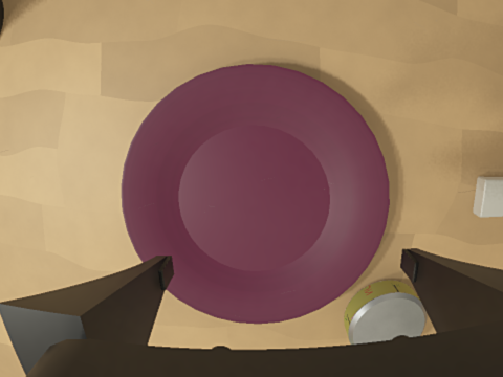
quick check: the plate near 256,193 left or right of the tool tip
left
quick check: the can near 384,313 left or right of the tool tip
right
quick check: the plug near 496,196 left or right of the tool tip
right
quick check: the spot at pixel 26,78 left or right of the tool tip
left
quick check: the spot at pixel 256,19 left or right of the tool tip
left
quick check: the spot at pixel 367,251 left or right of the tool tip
right
